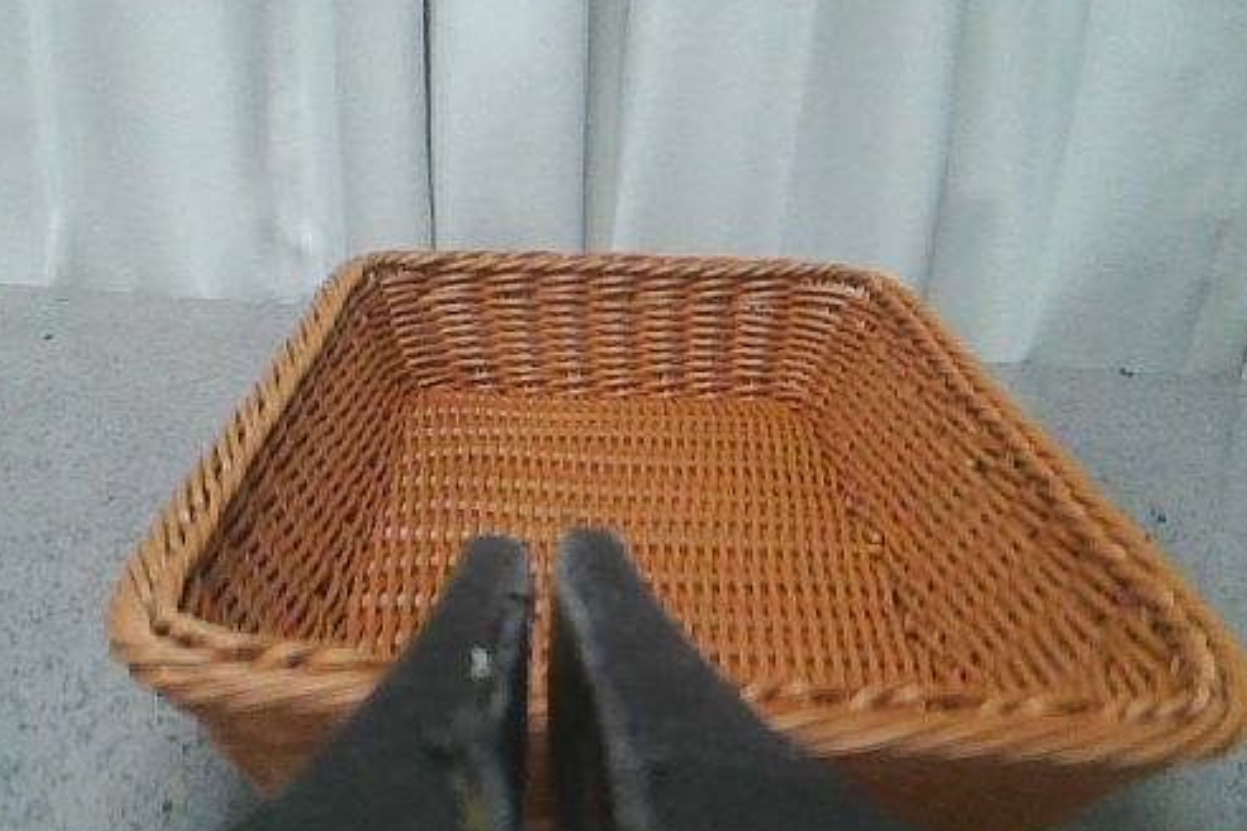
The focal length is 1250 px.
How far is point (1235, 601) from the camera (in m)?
0.428
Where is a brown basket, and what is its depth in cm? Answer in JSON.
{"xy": [870, 540], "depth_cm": 42.0}
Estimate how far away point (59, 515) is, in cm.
44.8
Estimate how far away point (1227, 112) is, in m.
0.603
